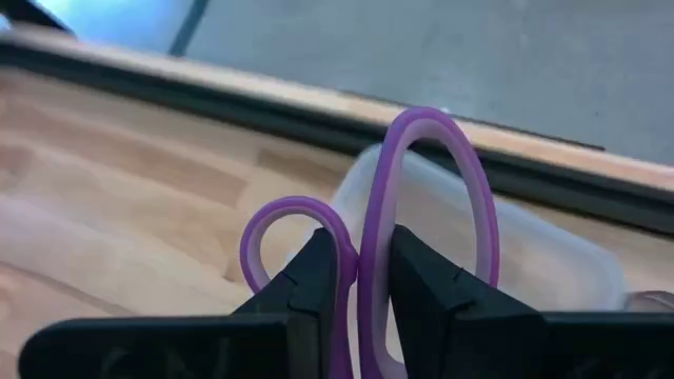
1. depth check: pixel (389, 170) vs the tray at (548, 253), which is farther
tray at (548, 253)
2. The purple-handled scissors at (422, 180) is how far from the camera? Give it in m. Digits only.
0.204
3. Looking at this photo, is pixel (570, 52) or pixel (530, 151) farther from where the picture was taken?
pixel (570, 52)
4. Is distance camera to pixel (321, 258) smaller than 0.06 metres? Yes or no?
no
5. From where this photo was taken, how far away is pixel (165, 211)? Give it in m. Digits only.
0.242
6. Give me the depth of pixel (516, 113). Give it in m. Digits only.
0.656
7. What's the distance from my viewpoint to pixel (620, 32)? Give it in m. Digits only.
0.673
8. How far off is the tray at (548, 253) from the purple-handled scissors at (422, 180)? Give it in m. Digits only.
0.077
